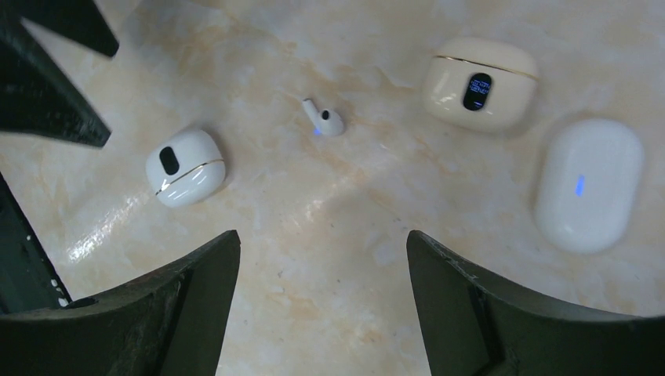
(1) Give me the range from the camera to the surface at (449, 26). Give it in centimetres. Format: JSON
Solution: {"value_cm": 19.2}
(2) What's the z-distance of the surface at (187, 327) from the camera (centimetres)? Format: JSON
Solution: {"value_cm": 9.3}
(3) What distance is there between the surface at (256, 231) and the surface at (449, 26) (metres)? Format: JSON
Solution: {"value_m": 0.175}
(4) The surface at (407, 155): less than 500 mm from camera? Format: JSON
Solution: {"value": true}
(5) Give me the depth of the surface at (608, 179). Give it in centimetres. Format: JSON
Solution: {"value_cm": 15.8}
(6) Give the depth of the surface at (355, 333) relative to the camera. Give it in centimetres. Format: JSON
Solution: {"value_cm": 22.0}
